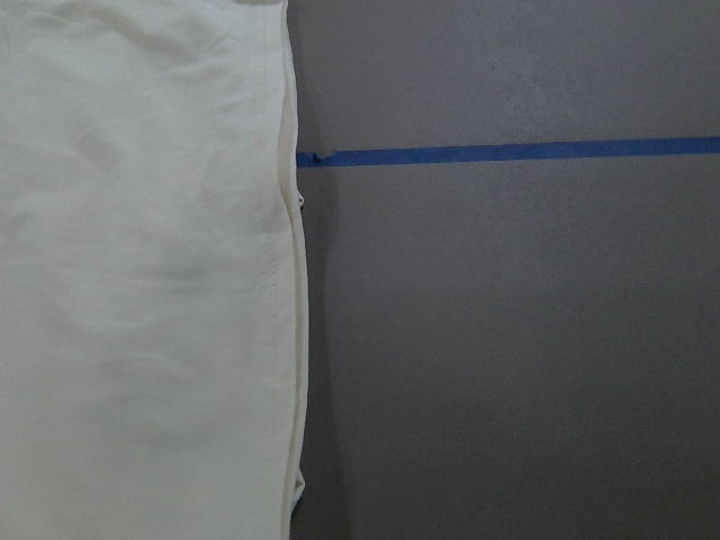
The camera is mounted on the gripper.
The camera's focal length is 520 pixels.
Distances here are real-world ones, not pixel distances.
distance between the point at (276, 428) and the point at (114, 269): 127 millimeters
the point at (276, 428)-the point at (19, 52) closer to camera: the point at (276, 428)
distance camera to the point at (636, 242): 267 millimeters
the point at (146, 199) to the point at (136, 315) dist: 69 millimeters
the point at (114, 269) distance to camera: 286 millimeters
